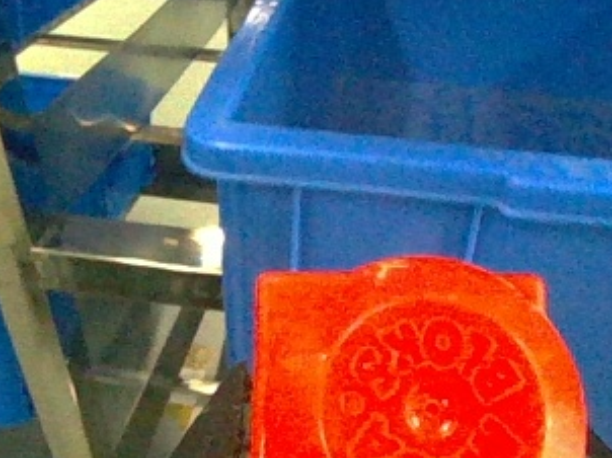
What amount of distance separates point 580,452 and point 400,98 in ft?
2.23

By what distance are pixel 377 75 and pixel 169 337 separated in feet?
1.45

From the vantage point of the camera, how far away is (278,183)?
0.30m

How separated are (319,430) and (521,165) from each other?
0.746 ft

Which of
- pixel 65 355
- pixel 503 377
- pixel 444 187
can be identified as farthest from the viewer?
pixel 65 355

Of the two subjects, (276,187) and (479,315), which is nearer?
(479,315)

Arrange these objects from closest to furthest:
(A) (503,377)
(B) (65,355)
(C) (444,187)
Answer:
(A) (503,377) < (C) (444,187) < (B) (65,355)

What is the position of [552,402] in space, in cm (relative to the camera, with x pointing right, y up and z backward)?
(2.2, -1.6, -7.4)

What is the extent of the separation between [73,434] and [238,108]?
1.511 ft

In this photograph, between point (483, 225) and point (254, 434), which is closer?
point (254, 434)

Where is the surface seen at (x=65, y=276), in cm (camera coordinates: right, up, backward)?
(-16.2, -3.2, -54.6)

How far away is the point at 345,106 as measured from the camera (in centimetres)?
71.3

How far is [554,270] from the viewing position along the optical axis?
1.003ft

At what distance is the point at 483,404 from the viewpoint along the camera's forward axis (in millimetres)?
74

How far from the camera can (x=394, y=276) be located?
0.08 metres

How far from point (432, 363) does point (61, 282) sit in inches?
19.93

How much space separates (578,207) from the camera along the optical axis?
27.8 centimetres

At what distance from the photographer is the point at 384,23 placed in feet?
2.44

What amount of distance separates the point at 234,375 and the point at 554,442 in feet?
0.11

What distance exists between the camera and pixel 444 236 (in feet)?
1.00

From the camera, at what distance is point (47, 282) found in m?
0.55

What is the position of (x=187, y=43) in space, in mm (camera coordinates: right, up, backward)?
(-135, 211, -913)
